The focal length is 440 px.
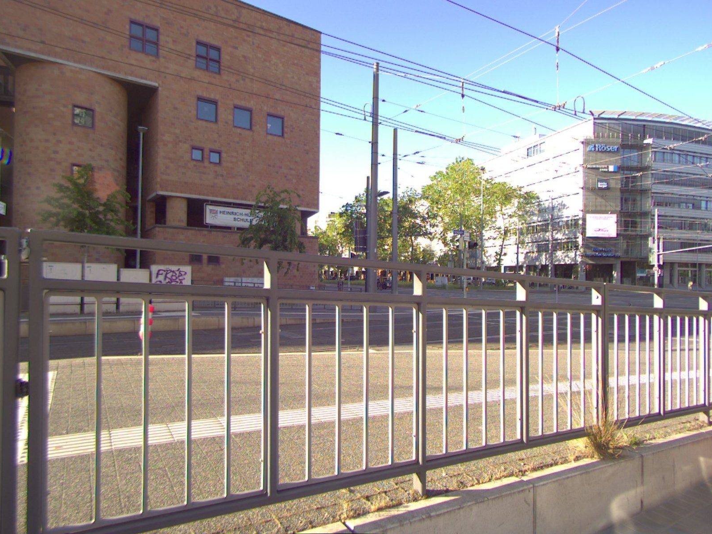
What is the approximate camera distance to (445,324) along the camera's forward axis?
12.5m

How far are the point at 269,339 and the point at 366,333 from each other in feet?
7.59

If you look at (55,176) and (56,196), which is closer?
(56,196)

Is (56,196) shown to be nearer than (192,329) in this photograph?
No

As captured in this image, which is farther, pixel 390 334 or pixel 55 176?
pixel 55 176

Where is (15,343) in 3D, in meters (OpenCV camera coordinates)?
(-6.45, 1.39, 7.98)

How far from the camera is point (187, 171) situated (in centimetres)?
2851

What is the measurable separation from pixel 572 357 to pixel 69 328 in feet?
32.4

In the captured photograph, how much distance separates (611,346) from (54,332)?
11.3m

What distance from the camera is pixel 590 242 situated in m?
68.1

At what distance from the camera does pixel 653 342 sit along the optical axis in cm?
309

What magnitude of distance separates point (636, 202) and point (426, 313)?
216ft

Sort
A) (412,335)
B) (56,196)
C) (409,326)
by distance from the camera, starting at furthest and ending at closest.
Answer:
(56,196), (409,326), (412,335)

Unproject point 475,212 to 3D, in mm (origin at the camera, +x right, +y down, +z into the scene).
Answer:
(17953, -7855, 67160)

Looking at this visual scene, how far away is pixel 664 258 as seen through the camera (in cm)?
7066

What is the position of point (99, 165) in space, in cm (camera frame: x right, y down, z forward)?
(-1543, -586, 2573)

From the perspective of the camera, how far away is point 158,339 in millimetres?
8661

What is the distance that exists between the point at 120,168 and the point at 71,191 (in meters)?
8.47

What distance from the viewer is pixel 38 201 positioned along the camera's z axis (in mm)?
24018

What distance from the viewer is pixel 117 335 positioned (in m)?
9.24

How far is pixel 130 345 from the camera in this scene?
7.68 meters

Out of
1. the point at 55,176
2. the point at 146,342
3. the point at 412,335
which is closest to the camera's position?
the point at 146,342

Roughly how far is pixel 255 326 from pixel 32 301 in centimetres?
597
